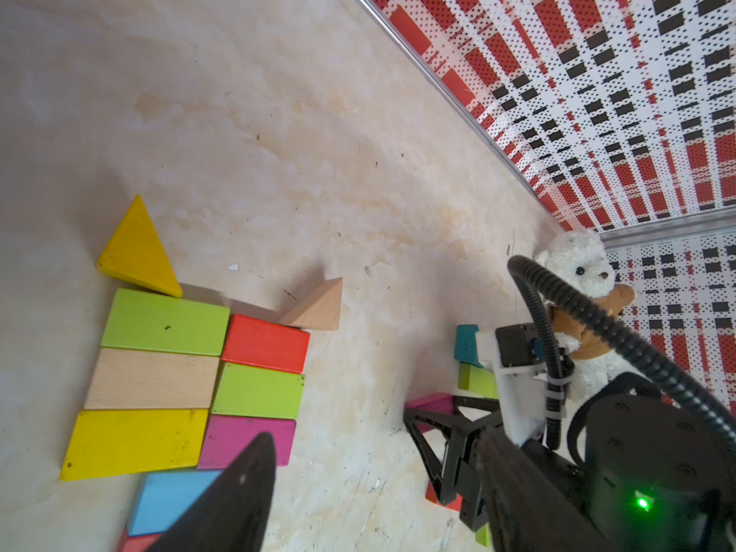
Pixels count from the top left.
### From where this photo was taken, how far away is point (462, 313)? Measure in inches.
16 in

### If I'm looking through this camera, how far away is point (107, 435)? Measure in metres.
0.17 m

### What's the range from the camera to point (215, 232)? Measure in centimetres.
22 cm

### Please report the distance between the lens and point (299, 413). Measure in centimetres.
25 cm

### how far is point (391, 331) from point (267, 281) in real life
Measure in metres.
0.14 m

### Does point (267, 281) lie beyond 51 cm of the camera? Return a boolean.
False

